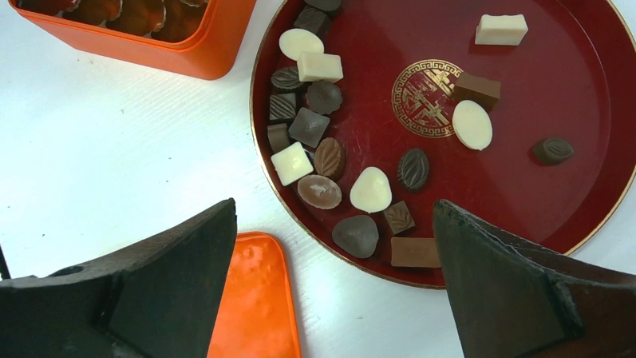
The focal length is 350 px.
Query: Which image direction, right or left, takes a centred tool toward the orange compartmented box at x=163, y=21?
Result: Left
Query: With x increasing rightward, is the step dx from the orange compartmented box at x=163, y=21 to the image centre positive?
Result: Yes
